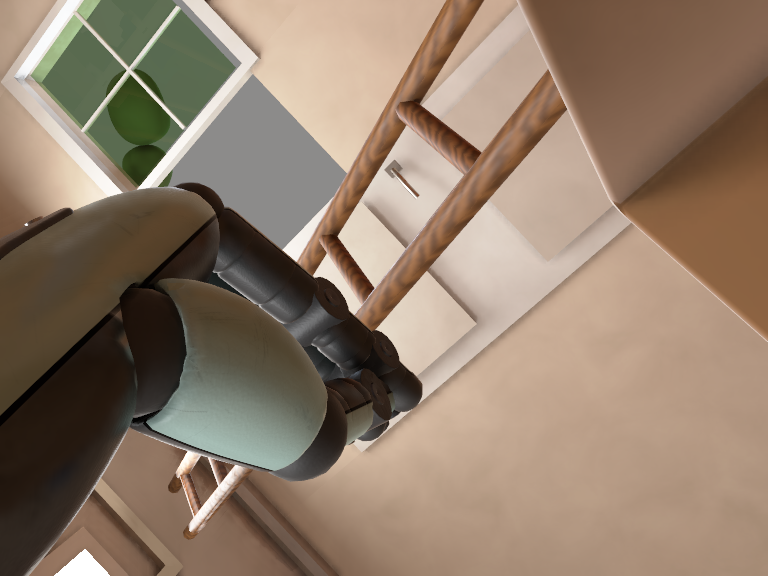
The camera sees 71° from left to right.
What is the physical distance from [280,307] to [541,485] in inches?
103.50

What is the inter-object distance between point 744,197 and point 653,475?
2.498 m

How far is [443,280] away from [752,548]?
1.793 metres

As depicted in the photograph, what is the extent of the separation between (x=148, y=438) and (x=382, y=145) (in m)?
2.213

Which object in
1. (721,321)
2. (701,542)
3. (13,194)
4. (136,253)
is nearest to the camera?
(136,253)

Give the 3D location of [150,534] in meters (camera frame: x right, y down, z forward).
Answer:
(-0.982, 1.036, 2.248)

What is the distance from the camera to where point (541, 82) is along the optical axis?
2.305 feet

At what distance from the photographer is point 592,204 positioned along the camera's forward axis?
2.180 meters

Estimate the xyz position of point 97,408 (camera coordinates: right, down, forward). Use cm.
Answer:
(-3.3, 1.4, 6.2)

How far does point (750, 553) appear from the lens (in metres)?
2.353

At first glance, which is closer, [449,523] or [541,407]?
[541,407]

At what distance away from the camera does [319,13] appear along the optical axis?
7.585 feet

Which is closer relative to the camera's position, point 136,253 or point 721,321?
point 136,253

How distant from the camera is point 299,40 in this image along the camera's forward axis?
2346mm

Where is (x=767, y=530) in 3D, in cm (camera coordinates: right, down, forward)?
(166.6, 105.3, 232.3)

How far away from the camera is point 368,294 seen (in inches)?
42.17

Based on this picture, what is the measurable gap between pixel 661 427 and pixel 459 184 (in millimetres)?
2011

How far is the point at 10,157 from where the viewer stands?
2703 millimetres

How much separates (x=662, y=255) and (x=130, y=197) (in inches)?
96.17

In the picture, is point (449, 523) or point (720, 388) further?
point (449, 523)

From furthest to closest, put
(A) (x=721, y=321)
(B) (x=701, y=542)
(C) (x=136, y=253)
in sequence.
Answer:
1. (B) (x=701, y=542)
2. (A) (x=721, y=321)
3. (C) (x=136, y=253)

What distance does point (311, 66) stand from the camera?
2355 millimetres

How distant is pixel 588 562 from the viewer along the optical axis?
249.5 centimetres
